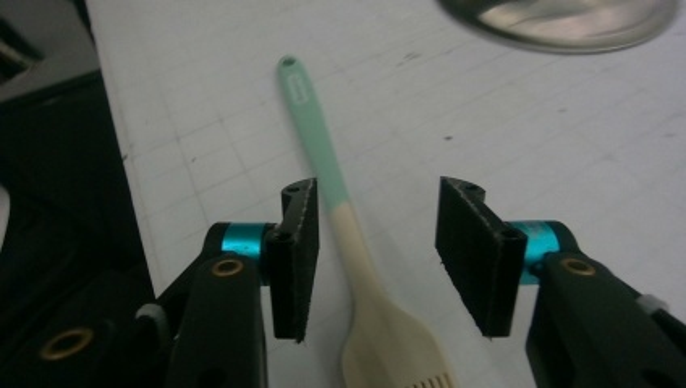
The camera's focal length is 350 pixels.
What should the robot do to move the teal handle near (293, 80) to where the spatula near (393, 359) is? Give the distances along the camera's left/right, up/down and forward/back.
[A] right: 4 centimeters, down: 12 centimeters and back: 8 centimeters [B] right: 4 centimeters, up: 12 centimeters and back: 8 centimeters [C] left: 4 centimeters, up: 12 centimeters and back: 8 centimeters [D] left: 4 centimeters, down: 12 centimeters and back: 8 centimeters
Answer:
[A]
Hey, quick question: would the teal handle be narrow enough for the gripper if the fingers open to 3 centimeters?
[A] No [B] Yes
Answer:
[B]
